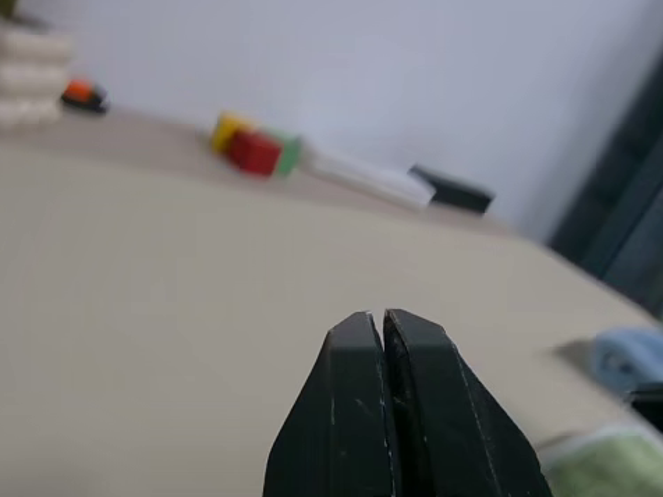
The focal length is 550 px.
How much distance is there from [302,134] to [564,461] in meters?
0.606

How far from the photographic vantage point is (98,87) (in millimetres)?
622

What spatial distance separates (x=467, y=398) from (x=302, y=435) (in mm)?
21

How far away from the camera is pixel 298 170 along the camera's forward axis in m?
0.722

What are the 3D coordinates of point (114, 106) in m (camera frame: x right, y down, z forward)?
(-0.252, -0.165, 0.643)

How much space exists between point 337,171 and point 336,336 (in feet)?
2.203

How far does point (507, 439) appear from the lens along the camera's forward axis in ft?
0.214

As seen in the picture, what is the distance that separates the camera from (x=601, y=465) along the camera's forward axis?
0.312 m

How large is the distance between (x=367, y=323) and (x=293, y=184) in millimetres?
572

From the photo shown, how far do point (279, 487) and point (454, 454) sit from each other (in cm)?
2.0

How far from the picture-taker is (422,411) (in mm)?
66

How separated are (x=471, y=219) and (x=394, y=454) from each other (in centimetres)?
85.4

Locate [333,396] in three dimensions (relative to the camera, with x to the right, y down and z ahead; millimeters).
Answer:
(0, 19, 69)

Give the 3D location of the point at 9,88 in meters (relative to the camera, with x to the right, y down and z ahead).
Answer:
(-0.248, -0.123, 0.424)

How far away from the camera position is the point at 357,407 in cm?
6.8

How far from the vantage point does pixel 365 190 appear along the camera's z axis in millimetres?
771

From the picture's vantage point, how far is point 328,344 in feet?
0.271

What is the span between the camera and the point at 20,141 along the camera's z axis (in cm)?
43.0
